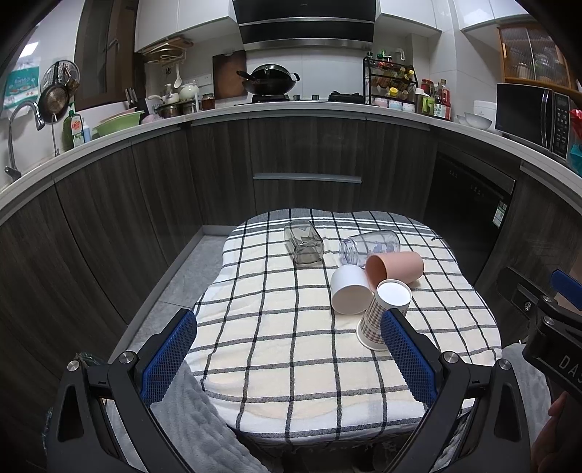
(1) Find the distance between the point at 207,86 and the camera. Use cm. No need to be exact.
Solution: The camera is 131 cm from the point at 207,86.
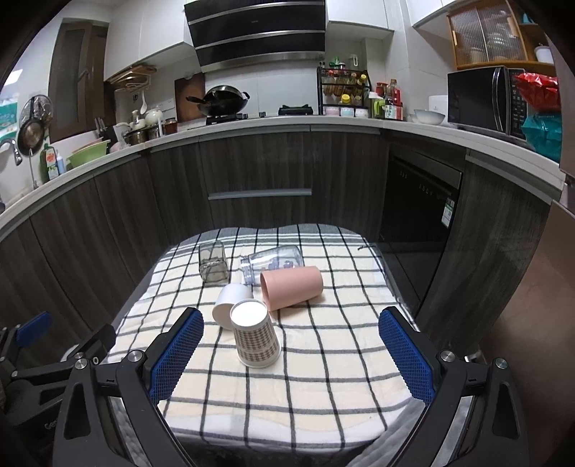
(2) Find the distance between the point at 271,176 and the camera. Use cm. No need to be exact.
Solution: The camera is 111 cm from the point at 271,176.
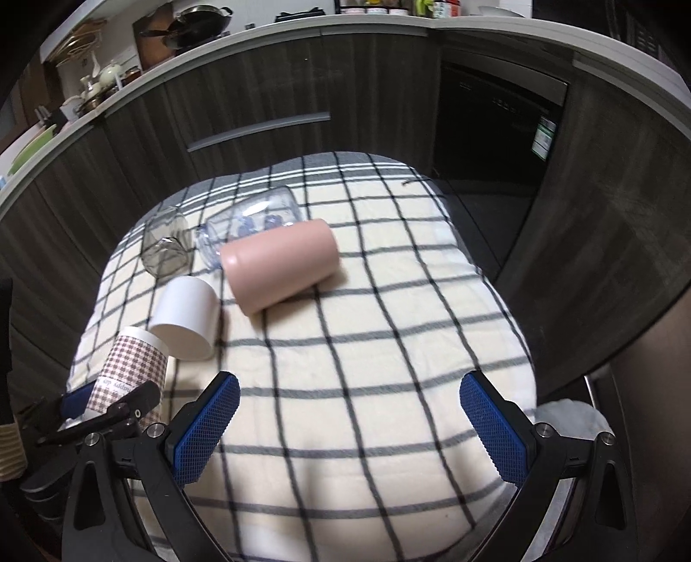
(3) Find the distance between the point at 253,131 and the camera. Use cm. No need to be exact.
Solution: The camera is 81 cm from the point at 253,131.
